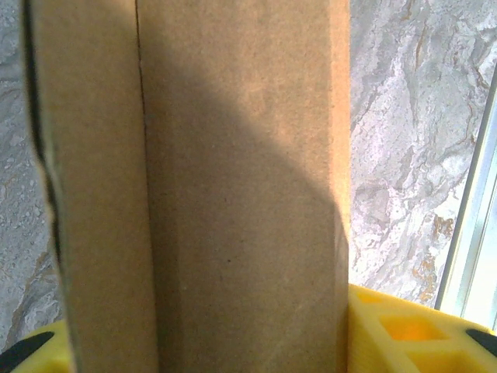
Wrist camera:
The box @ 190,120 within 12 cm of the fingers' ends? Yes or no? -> yes
